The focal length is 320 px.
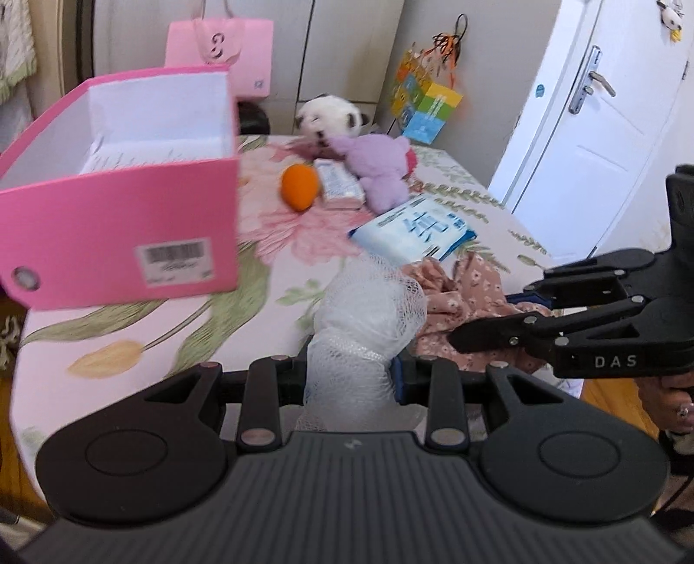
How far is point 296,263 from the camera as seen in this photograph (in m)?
0.268

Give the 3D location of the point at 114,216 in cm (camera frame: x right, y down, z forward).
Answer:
(-13.4, -2.9, 14.6)

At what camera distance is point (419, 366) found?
0.108 meters

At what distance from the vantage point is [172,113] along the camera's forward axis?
0.342 m

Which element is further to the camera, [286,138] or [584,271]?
[286,138]

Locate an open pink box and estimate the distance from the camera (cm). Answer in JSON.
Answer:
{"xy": [122, 226], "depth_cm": 15.3}

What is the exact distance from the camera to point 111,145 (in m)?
0.330

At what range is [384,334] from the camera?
0.385ft

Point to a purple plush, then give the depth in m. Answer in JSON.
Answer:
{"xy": [382, 174], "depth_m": 0.343}

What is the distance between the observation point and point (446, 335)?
0.178 meters

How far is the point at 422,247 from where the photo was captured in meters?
0.293

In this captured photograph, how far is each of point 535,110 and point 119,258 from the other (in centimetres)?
85.0

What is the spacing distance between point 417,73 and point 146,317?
917 mm

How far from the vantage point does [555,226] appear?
1011 mm

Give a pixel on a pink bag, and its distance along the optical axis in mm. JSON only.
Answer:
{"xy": [221, 52], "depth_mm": 699}

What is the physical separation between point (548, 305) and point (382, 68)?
1.174 m

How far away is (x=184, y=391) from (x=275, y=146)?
0.392 meters

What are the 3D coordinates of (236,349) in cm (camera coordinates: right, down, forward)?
(-7.5, 5.3, 19.9)

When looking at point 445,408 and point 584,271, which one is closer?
point 445,408

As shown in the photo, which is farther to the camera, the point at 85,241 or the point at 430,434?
the point at 85,241

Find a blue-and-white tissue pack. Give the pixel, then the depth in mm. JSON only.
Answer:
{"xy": [412, 230], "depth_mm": 309}

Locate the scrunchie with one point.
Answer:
[460,286]

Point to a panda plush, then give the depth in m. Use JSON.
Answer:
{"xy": [330, 115], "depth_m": 0.344}
